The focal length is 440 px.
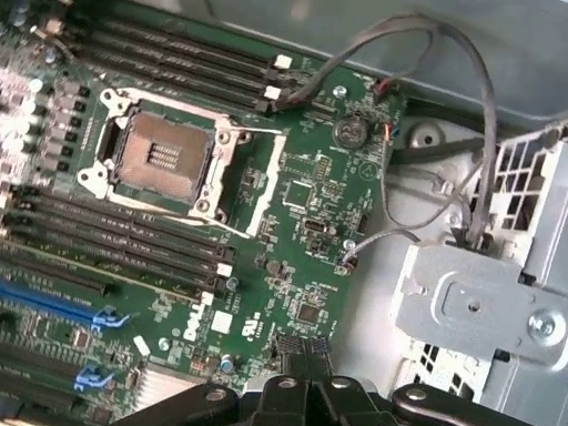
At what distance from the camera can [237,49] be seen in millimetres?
285

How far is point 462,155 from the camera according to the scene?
12.14 inches

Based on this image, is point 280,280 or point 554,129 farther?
point 280,280

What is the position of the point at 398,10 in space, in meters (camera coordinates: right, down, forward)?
(0.053, -0.093, 0.200)

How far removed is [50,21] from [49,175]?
9.7 cm

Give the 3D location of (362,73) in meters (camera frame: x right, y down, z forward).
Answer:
(0.052, -0.093, 0.292)

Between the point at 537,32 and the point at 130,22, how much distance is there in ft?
0.782

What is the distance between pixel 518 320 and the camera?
8.38 inches

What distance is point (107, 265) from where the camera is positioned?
0.291m

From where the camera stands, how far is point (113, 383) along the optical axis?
0.294 metres

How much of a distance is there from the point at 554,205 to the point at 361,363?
0.161 m

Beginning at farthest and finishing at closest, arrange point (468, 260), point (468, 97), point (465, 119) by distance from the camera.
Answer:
1. point (465, 119)
2. point (468, 97)
3. point (468, 260)

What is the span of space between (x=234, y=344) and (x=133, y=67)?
0.643 ft

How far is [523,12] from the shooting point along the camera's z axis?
17.4 cm

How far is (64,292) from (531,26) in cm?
30.6

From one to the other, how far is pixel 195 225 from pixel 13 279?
0.130m

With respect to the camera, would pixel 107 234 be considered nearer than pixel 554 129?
No

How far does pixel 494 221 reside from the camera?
25.7 centimetres

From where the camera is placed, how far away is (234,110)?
289 millimetres

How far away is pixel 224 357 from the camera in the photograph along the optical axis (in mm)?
291

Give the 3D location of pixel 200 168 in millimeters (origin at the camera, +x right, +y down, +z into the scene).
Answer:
(-55, -29, 288)

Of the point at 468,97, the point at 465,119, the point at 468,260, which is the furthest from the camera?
the point at 465,119

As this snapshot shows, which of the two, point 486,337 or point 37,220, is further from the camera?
point 37,220
